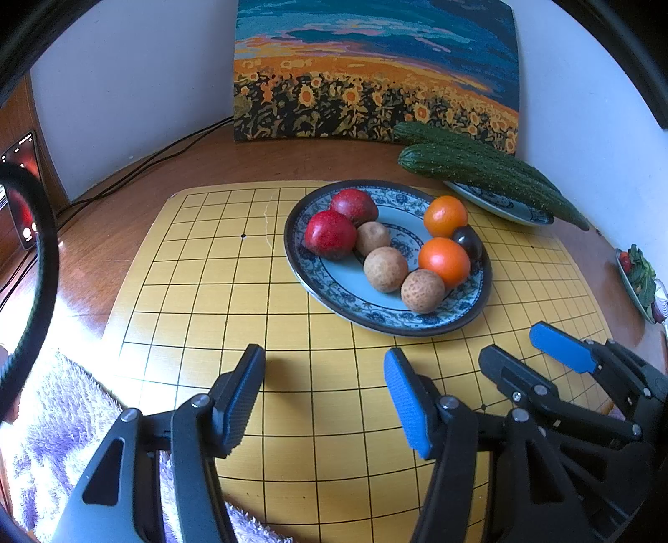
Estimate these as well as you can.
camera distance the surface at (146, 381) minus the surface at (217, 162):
-16.1 centimetres.
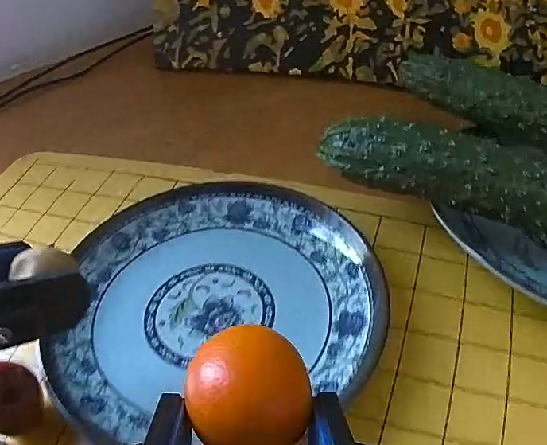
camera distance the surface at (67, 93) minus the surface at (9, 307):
29.1 centimetres.
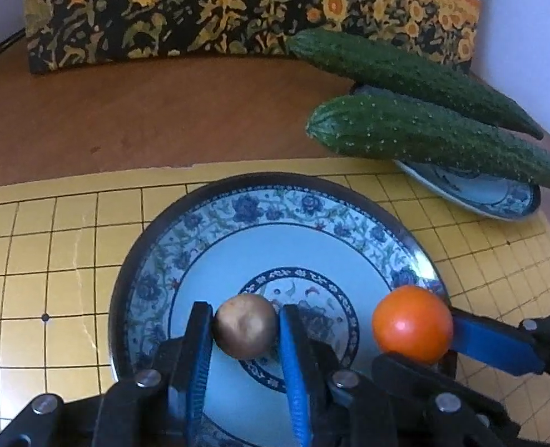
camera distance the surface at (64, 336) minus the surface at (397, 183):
-9.6 centimetres.
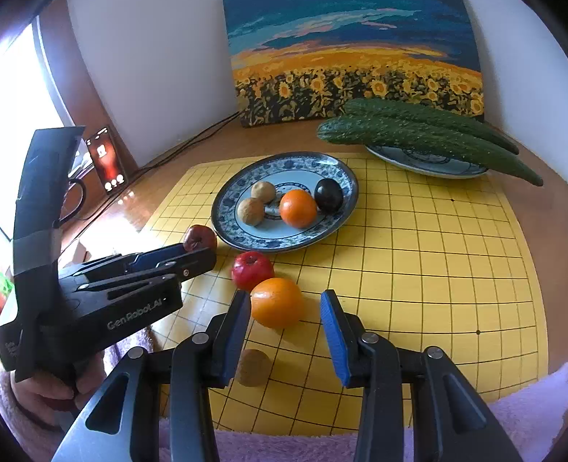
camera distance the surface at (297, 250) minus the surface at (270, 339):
4.6 centimetres.
